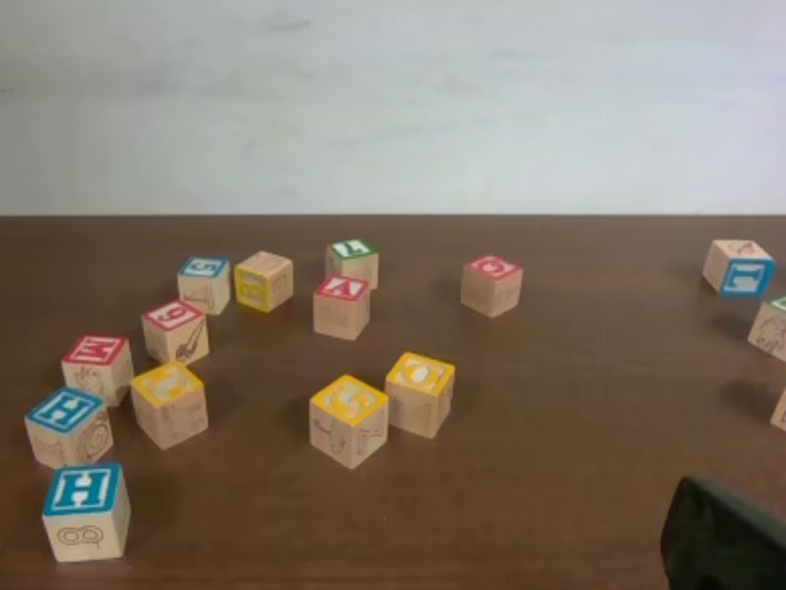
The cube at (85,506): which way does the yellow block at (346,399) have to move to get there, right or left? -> Left.
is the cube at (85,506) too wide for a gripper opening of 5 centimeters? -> No.
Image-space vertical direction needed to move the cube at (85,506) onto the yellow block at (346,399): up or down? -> Up.
